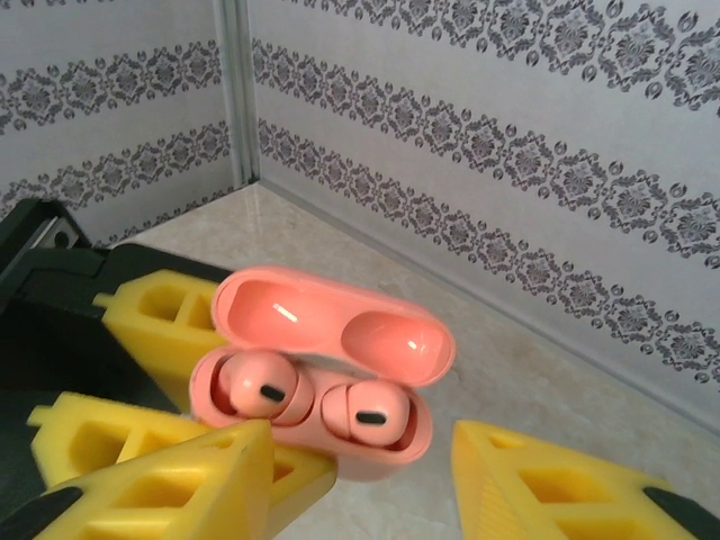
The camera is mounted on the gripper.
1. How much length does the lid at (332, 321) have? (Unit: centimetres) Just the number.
5.9
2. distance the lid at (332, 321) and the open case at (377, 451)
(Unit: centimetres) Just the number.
3.2
